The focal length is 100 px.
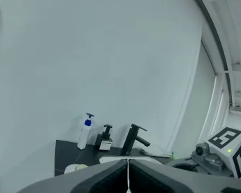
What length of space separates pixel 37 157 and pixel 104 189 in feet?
1.89

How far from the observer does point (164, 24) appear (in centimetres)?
72.5

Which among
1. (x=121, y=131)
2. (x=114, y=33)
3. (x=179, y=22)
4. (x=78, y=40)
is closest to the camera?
(x=78, y=40)

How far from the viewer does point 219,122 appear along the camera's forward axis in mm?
2332

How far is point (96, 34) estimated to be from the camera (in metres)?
0.50

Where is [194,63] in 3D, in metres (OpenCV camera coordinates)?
(0.814, -0.381, 1.012)

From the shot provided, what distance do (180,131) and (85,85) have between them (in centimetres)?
136.1

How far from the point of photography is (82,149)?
447 mm

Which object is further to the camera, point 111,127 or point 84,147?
point 111,127

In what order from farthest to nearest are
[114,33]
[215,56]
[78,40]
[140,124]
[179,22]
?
[215,56]
[179,22]
[140,124]
[114,33]
[78,40]

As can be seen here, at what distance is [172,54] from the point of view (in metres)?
0.80

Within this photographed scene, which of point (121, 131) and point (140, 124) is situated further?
point (140, 124)

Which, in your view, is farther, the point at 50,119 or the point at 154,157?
the point at 154,157

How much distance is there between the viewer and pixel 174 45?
0.80m

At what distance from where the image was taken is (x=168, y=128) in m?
0.87

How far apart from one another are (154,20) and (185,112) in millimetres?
1169

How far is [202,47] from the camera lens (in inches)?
56.99

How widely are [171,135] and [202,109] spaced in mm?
1269

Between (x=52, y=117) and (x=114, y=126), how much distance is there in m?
0.33

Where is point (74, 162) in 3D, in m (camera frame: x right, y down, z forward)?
(-0.176, 0.239, 0.333)

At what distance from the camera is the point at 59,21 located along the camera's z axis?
41.1cm

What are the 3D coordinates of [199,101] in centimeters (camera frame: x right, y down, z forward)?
(133.0, 6.2, 152.2)

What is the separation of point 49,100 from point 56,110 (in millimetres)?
57
